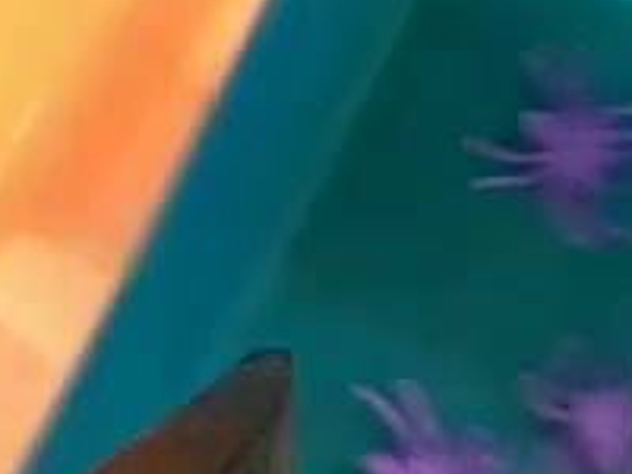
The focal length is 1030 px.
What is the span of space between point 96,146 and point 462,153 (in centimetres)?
6.5

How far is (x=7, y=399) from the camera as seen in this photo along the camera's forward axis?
7.37 inches

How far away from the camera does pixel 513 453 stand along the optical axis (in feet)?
0.578

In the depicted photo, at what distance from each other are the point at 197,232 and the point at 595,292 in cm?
6.9

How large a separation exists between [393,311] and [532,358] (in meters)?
0.025

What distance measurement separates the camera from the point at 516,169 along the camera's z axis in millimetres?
175

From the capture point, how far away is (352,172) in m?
0.177

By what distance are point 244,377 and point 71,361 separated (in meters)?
0.096

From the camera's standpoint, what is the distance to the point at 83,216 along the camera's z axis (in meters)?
0.185

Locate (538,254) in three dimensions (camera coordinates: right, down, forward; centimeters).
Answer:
(3.9, 0.3, 17.6)

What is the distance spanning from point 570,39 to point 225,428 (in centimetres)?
11.4

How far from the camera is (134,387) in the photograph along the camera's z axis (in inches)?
6.69

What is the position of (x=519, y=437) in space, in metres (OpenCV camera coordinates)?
(0.036, 0.035, 0.176)

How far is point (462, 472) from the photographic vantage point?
177mm

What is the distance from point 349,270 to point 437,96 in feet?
0.110

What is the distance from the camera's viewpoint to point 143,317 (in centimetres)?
16.2

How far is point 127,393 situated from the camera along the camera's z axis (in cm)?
17.0

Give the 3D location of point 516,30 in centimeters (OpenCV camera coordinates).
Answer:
(3.5, -3.6, 17.4)
